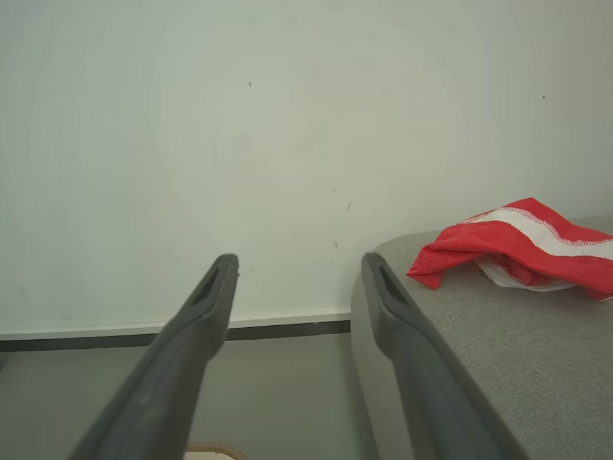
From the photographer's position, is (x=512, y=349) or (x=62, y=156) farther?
(x=62, y=156)

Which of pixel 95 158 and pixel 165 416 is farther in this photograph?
pixel 95 158

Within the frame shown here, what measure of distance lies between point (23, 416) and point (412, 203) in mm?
944

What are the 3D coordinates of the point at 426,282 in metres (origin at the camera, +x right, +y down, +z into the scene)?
(0.150, 0.065, 0.378)

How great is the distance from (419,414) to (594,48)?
31.09 inches

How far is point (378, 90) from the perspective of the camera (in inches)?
22.73

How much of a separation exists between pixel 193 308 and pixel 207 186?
1.919 feet

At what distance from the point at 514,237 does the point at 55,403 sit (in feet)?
2.992

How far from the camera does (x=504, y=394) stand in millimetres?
241

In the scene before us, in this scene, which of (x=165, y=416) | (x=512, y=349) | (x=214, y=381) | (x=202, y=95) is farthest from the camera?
(x=214, y=381)

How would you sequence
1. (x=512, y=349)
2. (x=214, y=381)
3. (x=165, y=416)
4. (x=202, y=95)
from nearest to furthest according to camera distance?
(x=165, y=416) → (x=512, y=349) → (x=202, y=95) → (x=214, y=381)

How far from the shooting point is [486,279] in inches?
14.65

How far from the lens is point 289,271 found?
70.8 centimetres

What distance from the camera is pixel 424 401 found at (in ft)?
0.198

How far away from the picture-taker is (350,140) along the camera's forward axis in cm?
60.9

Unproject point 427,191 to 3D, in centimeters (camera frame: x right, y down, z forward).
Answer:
(25.4, -8.1, 64.6)

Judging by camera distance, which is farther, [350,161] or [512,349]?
[350,161]

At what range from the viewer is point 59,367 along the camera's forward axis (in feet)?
2.374

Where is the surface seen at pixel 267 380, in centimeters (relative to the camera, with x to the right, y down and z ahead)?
(-8.7, 33.6, 66.2)

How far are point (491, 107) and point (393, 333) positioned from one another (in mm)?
658

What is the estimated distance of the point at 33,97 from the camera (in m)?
0.572

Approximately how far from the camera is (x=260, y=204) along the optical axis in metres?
0.651

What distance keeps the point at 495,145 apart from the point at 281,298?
0.561 m
